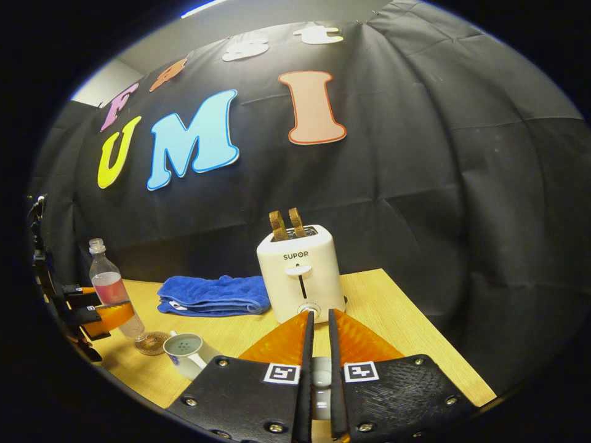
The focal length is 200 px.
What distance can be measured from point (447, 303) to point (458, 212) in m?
0.283

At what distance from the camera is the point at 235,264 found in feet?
1.727

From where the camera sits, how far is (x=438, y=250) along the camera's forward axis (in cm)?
39.1

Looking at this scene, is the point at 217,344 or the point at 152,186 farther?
the point at 152,186

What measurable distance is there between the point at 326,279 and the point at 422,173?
37.5 centimetres

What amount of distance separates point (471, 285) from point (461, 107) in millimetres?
491

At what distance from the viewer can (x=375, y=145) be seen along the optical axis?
1.555 feet

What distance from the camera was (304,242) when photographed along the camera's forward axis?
0.282 meters

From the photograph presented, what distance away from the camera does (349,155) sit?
0.490 metres

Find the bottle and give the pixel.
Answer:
[111, 295]

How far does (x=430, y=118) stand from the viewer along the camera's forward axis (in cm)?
35.1

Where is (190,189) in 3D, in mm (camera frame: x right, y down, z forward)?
(-305, -104, 504)

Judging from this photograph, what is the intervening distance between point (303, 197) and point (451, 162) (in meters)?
0.391

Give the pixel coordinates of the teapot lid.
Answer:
(321, 372)

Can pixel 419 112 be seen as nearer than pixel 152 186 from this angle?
Yes

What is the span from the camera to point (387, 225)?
480 mm

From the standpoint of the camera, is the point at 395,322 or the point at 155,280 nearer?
the point at 395,322

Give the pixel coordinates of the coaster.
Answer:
(150, 343)

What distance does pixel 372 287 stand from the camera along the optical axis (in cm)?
38.8

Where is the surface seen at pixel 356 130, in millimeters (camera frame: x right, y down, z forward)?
(164, -296, 483)
